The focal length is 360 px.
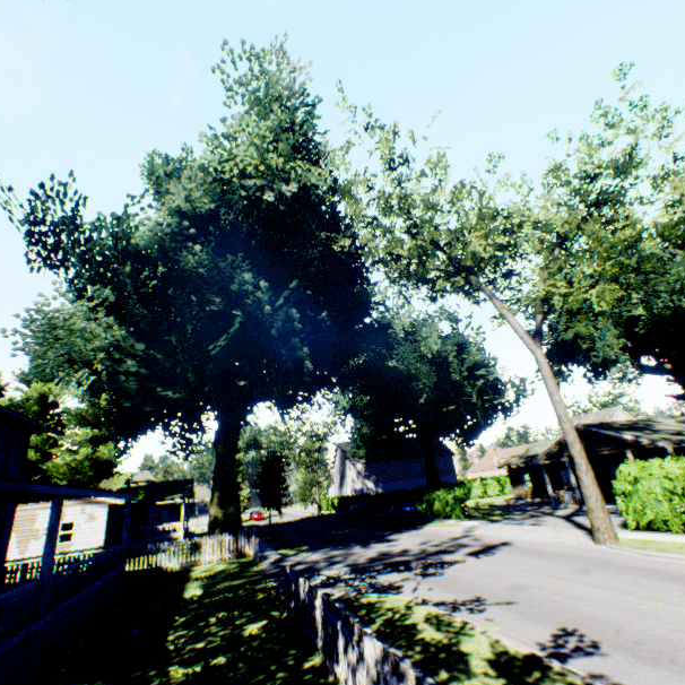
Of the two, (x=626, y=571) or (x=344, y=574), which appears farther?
(x=344, y=574)

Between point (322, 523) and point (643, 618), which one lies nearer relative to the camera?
point (643, 618)

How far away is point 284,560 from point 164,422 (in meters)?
14.5

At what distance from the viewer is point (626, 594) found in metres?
9.57

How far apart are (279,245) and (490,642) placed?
1873cm

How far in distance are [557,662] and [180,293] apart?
62.6 ft

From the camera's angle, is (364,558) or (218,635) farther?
(364,558)

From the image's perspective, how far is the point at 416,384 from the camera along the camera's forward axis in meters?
43.5

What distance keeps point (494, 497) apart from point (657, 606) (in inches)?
1672

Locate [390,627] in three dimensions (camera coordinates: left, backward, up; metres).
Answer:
(-1.22, -9.10, -7.15)

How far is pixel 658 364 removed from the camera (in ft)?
120

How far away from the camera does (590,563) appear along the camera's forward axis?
12707 mm

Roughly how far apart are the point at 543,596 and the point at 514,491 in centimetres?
3358

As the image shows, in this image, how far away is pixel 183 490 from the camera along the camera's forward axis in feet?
138

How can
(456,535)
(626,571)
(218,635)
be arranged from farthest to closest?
(456,535) → (626,571) → (218,635)

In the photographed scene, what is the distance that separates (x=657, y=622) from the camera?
7796 mm

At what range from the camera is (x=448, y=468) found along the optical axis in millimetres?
66349

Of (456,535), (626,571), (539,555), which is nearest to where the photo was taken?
(626,571)

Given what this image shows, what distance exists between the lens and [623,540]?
14941 millimetres

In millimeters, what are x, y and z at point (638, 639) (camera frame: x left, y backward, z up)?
(-5951, -7213, -5955)

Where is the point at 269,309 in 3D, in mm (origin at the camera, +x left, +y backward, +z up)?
(3566, -17880, 1665)

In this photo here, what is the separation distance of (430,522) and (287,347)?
1967cm
